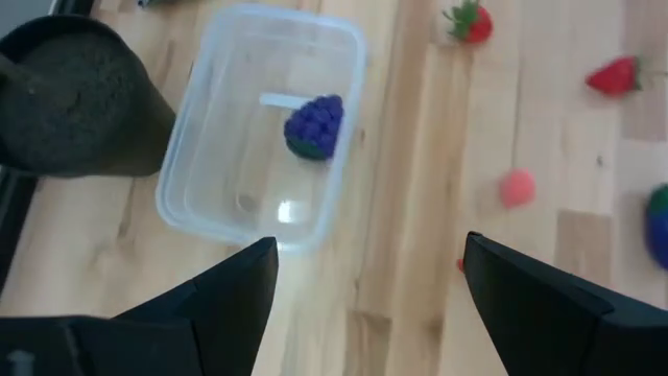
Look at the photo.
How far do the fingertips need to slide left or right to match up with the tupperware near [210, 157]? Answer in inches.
left: 5.2
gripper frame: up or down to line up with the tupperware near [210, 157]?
down
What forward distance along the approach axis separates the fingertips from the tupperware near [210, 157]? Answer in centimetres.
21.8
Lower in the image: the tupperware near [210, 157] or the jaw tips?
the jaw tips
